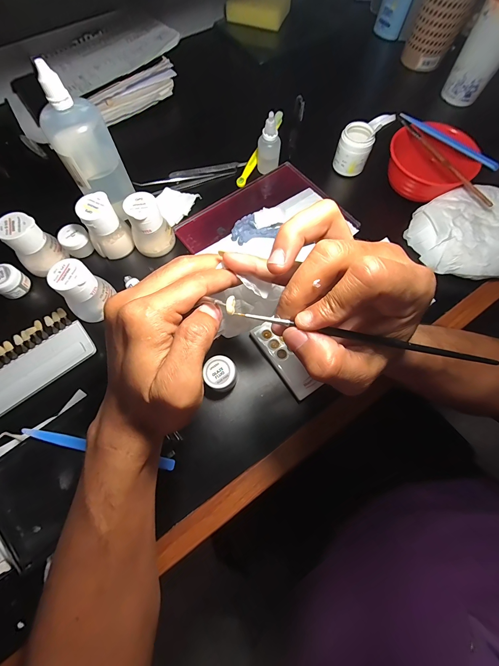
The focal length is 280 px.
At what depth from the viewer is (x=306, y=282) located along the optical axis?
152 millimetres

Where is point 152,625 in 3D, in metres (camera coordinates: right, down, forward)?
(-0.073, 0.219, 0.211)

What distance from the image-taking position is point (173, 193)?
1.283ft

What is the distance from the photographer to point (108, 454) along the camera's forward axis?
0.582 feet

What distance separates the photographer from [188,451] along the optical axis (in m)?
0.286

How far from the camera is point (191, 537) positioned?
252 mm

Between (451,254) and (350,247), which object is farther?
(451,254)

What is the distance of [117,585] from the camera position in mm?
182

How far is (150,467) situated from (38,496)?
5.14 inches

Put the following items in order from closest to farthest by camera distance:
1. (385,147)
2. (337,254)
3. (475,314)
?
(337,254)
(475,314)
(385,147)

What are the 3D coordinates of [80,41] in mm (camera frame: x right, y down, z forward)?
(-275, -475, 461)

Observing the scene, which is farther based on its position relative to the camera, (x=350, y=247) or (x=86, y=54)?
(x=86, y=54)

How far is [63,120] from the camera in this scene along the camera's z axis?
10.94 inches

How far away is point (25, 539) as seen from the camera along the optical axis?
0.766ft

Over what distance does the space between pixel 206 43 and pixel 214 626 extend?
147.8 centimetres

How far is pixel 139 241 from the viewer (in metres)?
0.350

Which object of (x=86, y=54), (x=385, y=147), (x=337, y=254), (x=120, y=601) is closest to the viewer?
(x=337, y=254)

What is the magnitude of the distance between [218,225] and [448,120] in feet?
1.625

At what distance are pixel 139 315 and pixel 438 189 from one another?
390 millimetres

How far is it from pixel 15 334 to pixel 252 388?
270 millimetres

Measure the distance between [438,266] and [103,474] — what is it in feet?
1.305

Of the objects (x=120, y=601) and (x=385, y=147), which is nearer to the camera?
(x=120, y=601)

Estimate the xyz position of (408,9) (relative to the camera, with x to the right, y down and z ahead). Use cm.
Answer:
(28.1, -57.1, 49.7)
